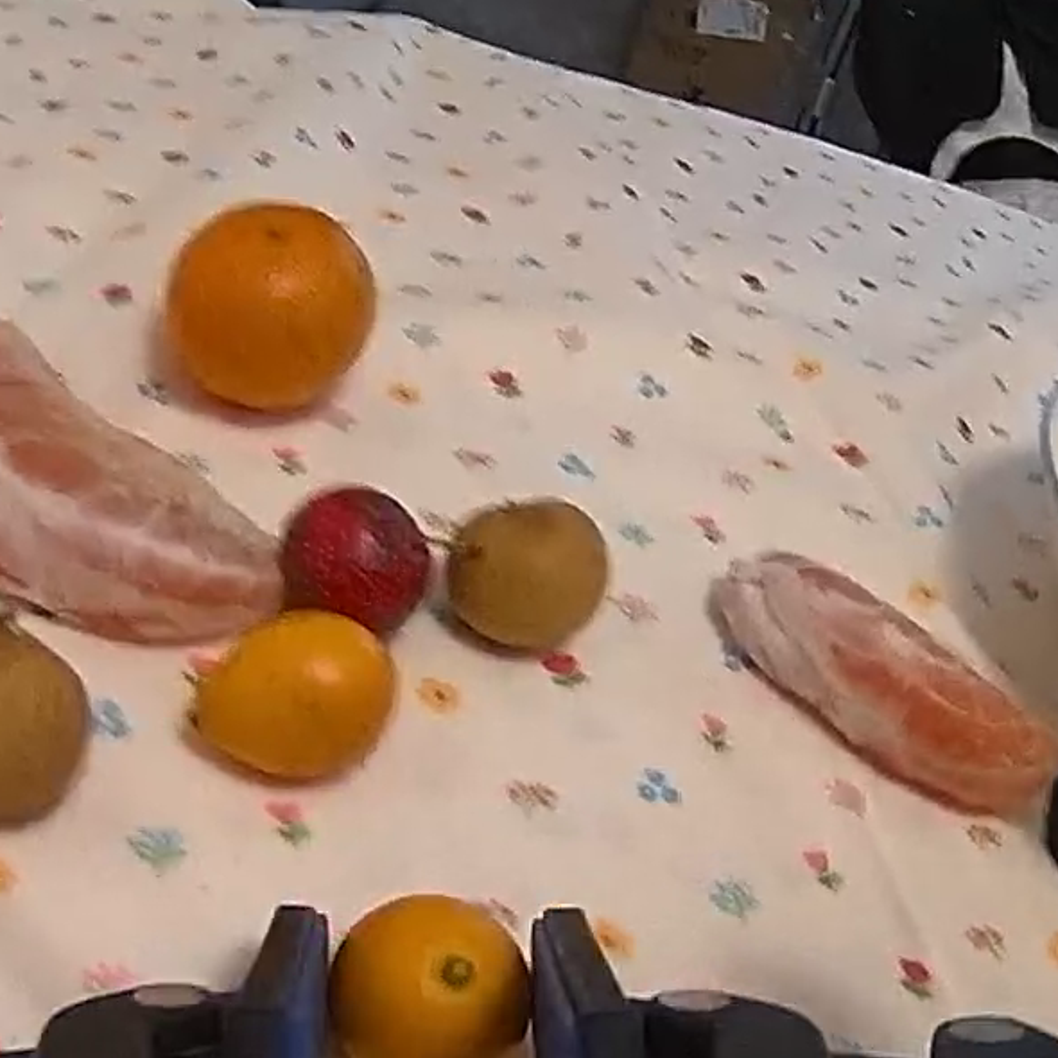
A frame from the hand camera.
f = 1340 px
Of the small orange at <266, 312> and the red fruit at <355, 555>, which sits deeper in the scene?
The farther one is the small orange.
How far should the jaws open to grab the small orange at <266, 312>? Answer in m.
I'd put it at 0.040 m.
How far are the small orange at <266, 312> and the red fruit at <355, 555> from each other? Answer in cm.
Around 6.2 cm.
